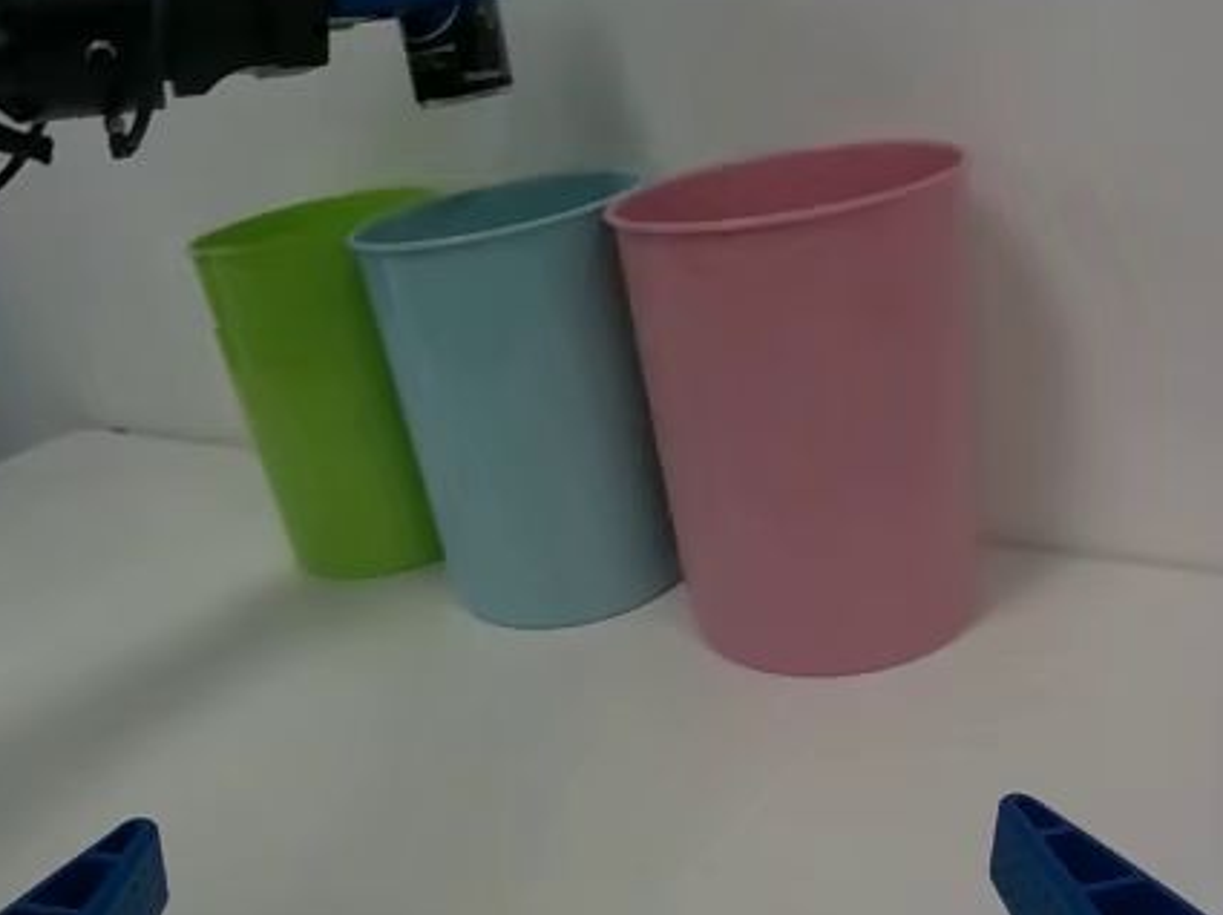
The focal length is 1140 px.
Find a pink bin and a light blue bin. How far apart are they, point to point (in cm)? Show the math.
Pink bin: pixel (807, 369), depth ≈ 43.5 cm
Light blue bin: pixel (510, 349), depth ≈ 51.2 cm
Gap in the image plane ≈ 11.9 cm
Depth gap = 51.2 − 43.5 = 7.7 cm
Total distance = √(gap in the image plane² + depth gap²) = √(11.9² + 7.7²) = 14.2 cm
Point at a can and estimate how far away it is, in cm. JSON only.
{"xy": [461, 47], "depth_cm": 51.3}
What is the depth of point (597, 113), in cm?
61.6
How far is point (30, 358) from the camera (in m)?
1.109
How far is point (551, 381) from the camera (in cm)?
52.1
